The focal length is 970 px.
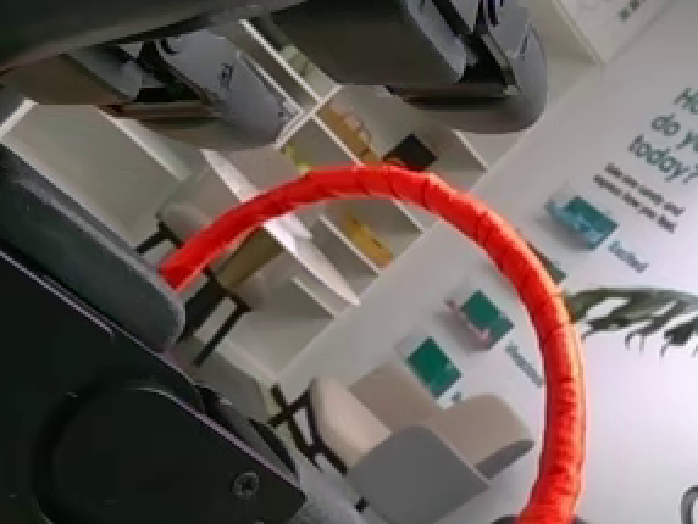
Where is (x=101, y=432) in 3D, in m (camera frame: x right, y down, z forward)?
(-0.024, 0.016, 0.094)

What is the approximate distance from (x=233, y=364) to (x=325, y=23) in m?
4.28

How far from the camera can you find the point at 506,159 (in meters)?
4.27

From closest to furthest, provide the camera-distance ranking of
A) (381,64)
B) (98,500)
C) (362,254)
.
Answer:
(98,500) < (381,64) < (362,254)

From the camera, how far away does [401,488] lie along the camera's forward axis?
316.3cm

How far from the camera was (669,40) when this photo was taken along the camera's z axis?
4.02m

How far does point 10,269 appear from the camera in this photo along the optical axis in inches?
3.52

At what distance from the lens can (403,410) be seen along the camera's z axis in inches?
146.02

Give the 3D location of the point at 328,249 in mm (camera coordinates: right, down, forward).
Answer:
(-92, -58, 4332)

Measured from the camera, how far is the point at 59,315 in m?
0.09

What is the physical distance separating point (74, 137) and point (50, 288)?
402.0cm

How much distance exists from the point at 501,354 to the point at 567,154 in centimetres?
92.8

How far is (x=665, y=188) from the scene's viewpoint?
3.60 metres

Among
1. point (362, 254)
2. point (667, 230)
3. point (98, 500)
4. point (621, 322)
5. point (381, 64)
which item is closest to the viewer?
point (98, 500)

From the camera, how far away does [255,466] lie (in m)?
0.10

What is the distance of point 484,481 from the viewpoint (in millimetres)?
3135

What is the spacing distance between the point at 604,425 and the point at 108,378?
3.28 m

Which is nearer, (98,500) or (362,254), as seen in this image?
(98,500)

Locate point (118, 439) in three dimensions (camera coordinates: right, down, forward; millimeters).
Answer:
(-22, 17, 95)

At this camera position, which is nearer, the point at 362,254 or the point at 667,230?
the point at 667,230

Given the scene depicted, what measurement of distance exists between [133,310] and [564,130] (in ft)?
13.76

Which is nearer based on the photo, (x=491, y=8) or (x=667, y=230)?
(x=491, y=8)

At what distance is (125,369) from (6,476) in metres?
0.01
